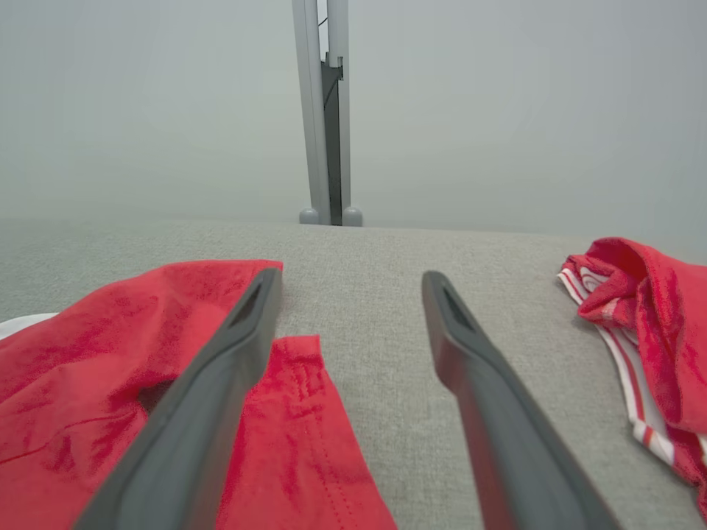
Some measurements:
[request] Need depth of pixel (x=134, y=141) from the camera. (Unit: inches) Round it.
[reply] Approx. 28in
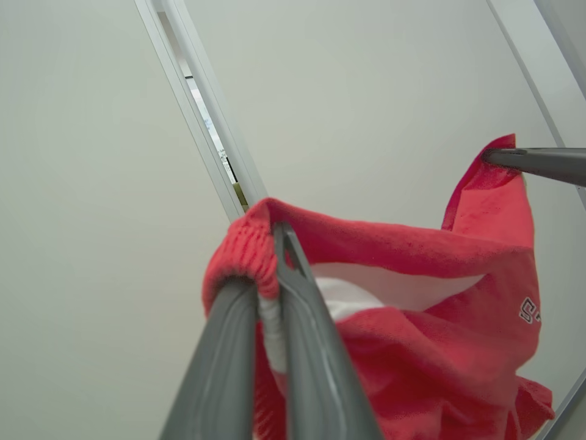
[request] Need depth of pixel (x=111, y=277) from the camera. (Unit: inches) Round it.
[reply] Approx. 17in
